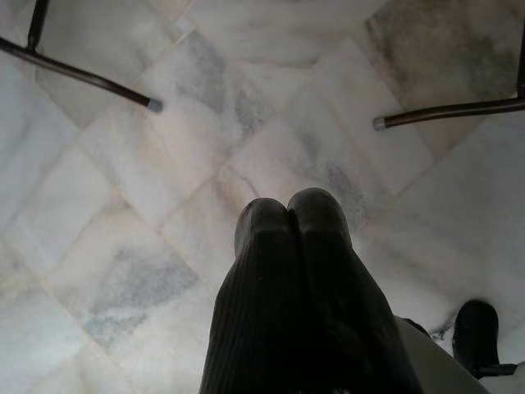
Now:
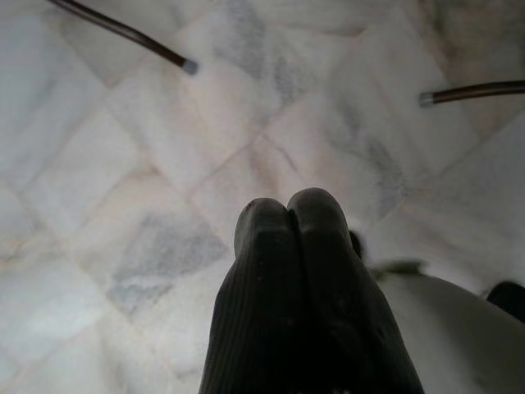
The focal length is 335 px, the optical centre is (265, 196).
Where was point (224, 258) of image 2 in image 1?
[195, 286]
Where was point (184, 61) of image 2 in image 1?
[149, 100]
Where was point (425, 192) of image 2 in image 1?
[385, 213]
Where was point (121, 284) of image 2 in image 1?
[98, 317]
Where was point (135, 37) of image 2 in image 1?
[101, 83]
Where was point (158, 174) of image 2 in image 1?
[130, 208]
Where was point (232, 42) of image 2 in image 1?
[194, 79]
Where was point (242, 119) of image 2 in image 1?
[206, 152]
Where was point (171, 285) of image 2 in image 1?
[145, 315]
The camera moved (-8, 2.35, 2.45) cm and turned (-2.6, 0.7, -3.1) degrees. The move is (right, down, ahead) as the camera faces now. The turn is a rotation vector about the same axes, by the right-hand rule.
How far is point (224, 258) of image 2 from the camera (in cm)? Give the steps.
In image 1: (195, 286)
Lens distortion: small
Corrected for the turn = (195, 286) rotated by (2.6, -0.7, 3.1) degrees = (187, 266)
Parallax in x = 187 - 224 = -37 px
Pixels from centre = 187 - 265 = -78 px
Depth = (focal length * move right - pixels from centre * move ahead) / parallax = (335 * (-8) - (-78) * 2.45) / (-37) = (-2680 - (-191.1)) / (-37) = -2488.9 / (-37) = 67.3 cm
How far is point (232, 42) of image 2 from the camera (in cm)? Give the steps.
In image 1: (194, 79)
Lens distortion: small
Corrected for the turn = (194, 79) rotated by (2.6, -0.7, 3.1) degrees = (195, 57)
Parallax in x = 195 - 232 = -37 px
Pixels from centre = 195 - 265 = -70 px
Depth = (focal length * move right - pixels from centre * move ahead) / parallax = (335 * (-8) - (-70) * 2.45) / (-37) = (-2680 - (-171.5)) / (-37) = -2508.5 / (-37) = 67.8 cm
